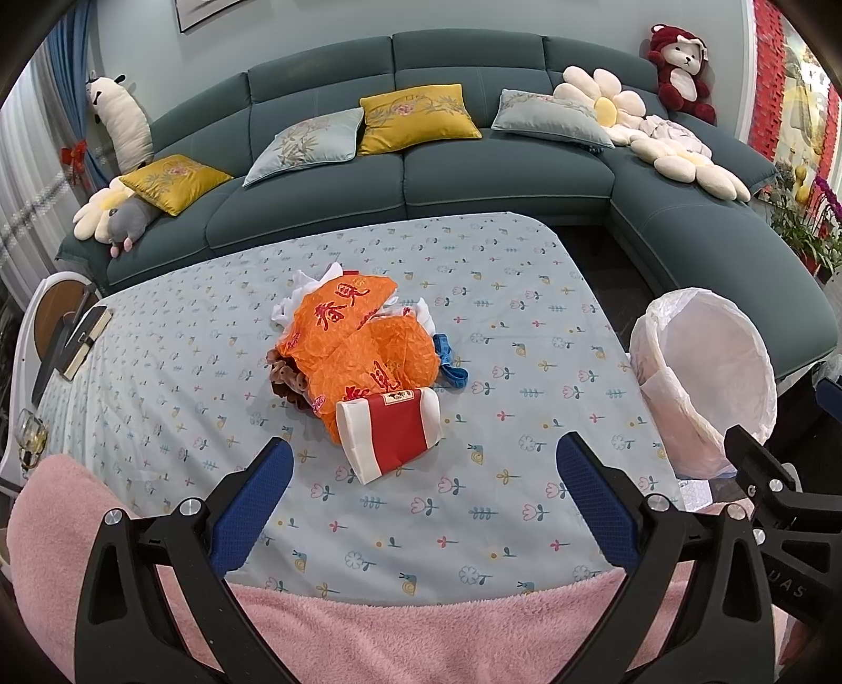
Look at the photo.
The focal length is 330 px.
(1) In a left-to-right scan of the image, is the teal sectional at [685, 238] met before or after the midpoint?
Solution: after
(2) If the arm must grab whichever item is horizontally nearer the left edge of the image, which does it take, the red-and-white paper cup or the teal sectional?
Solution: the red-and-white paper cup
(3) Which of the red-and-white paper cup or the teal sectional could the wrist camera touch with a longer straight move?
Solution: the teal sectional
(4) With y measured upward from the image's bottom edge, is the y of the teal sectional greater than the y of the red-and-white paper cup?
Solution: yes
